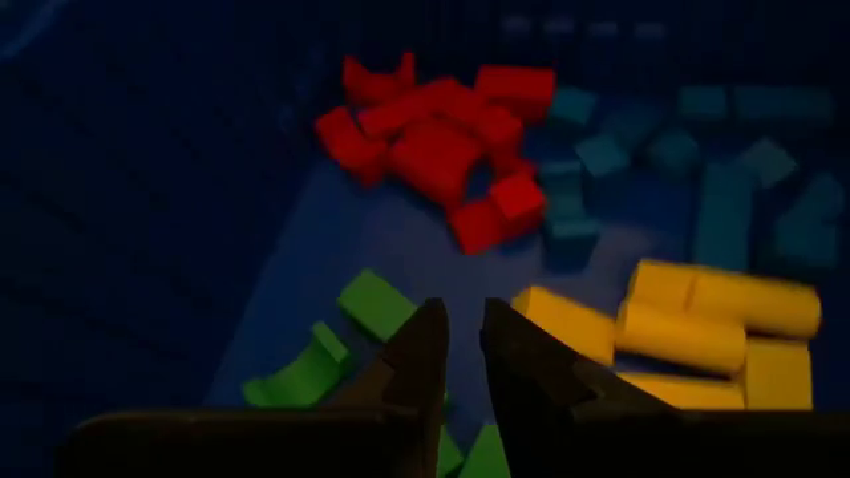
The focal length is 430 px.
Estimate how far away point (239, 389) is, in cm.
27.5
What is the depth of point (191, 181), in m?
0.234
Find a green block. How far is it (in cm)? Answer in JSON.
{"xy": [488, 450], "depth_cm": 22.9}
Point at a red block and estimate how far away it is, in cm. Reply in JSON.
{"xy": [518, 86], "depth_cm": 33.8}
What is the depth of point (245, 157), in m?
0.273
